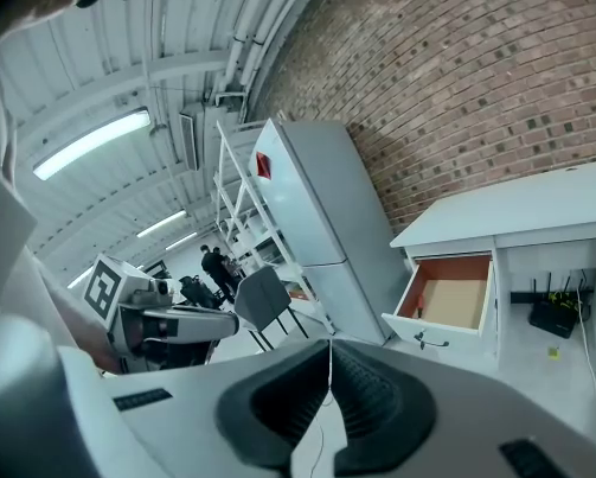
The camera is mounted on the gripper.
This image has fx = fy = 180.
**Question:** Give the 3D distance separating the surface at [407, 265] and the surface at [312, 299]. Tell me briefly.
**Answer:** roughly 82.4 cm

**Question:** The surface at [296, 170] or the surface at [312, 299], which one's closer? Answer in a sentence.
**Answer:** The surface at [296, 170] is in front.

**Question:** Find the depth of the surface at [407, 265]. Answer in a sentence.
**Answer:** The surface at [407, 265] sits about 119.4 cm away.

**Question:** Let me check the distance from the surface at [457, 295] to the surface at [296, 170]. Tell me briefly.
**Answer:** Somewhere around 90.1 cm.

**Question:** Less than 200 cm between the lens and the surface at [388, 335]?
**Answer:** yes

